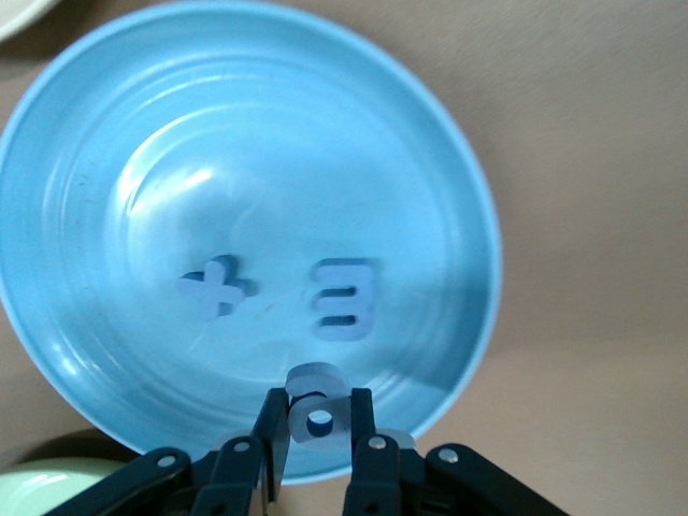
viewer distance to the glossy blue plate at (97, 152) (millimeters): 165
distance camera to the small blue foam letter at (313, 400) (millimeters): 144
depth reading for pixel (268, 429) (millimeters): 128
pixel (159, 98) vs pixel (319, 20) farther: pixel (159, 98)
